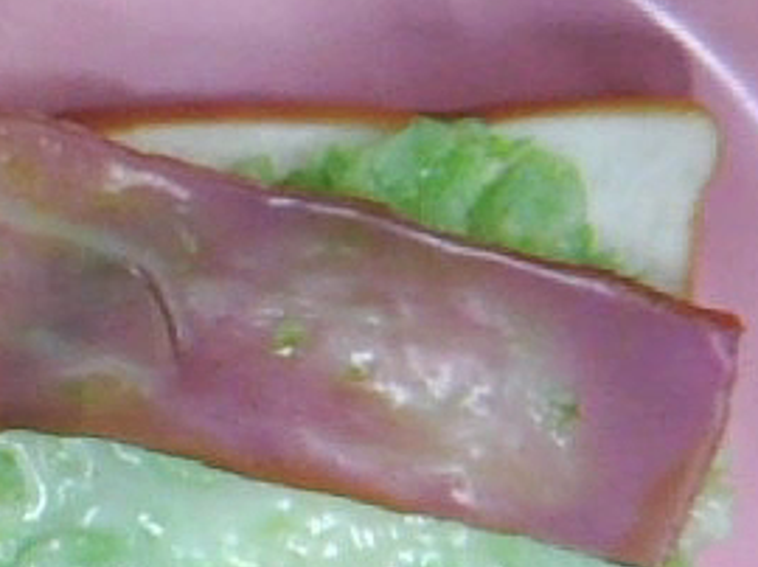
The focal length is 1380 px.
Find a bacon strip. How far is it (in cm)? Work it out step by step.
Position in the image: (77, 282)
Edges: (258, 474), (334, 201)
Size in pixels = sqrt((334 - 258)^2 + (474 - 201)^2) = 283 px
Physical size ≈ 4.2 cm
Depth = focal length * physical size / size in pixels = 1380 * 4.2 / 283 = 20.5 cm
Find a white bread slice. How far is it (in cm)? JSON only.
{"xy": [644, 152], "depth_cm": 20.5}
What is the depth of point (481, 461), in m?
0.208
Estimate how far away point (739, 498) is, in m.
0.232
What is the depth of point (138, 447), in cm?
20.9
